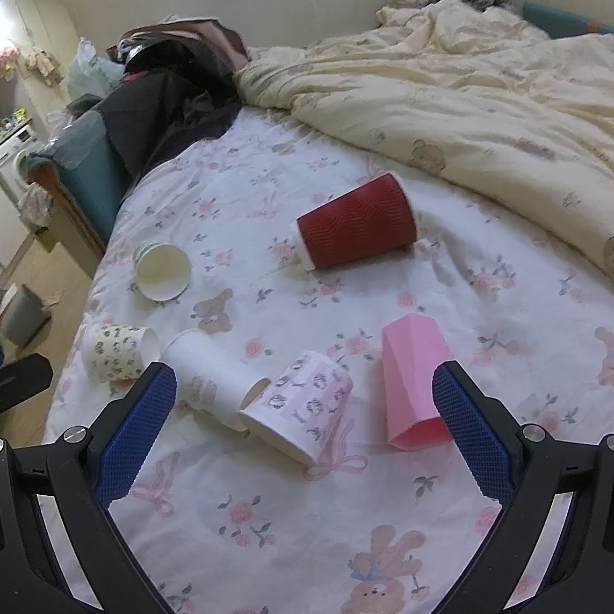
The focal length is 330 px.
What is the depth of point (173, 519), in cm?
21.2
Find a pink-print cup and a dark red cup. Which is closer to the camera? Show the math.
Pink-print cup: at (294, 416), depth ≈ 21.3 cm
Dark red cup: at (366, 222), depth ≈ 35.2 cm
Depths: 21.3 < 35.2
Closer to the camera: pink-print cup
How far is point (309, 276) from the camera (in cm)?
40.1
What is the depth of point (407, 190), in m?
0.447
